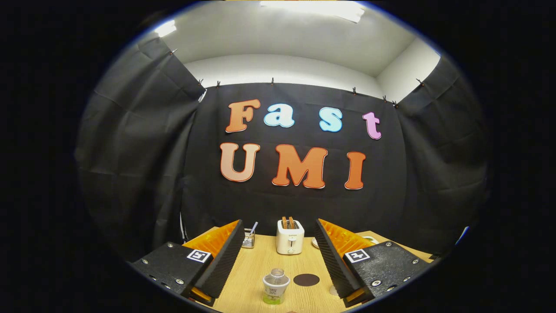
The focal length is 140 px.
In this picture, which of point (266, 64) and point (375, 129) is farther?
point (266, 64)

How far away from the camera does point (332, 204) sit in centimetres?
85.3

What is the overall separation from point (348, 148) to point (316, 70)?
169.5 centimetres

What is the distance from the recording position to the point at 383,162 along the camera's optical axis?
931 mm

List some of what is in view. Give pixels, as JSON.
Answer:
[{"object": "dark round coaster", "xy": [306, 280]}]

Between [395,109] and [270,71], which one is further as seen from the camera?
[270,71]

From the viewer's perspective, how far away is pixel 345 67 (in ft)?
6.06

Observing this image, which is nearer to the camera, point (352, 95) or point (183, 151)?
point (183, 151)

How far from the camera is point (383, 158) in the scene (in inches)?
37.00

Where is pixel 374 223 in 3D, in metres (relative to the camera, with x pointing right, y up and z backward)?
(0.707, -0.535, -0.819)

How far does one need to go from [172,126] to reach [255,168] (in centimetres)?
71.9

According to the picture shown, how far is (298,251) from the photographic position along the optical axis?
0.52 meters

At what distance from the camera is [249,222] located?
2.751 ft

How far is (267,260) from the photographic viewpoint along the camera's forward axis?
0.46m

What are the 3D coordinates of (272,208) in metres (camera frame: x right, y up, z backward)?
(-0.062, -0.332, -0.853)

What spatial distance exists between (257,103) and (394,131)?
1.28 m

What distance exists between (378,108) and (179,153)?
1812 millimetres

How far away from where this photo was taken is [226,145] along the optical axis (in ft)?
3.14
